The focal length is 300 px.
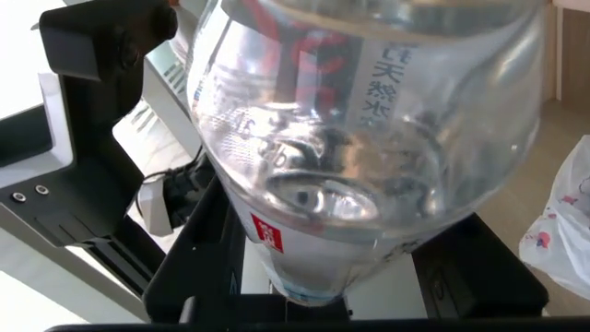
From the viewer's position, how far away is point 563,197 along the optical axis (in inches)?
20.22

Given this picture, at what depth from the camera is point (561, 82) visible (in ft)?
2.34

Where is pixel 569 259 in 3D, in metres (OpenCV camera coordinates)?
(0.335, 0.116, 0.363)

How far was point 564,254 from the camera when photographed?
0.37m

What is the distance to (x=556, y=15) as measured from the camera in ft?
2.07

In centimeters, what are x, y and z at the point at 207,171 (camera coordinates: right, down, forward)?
(-16.2, 1.4, 56.7)

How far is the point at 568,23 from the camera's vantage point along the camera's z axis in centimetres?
64.4

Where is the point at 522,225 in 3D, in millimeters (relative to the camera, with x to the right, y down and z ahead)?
(416, 111, 544)

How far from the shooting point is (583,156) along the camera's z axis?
515mm

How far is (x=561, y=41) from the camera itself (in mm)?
664

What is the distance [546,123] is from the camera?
681 mm

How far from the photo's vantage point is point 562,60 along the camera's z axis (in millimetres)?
687
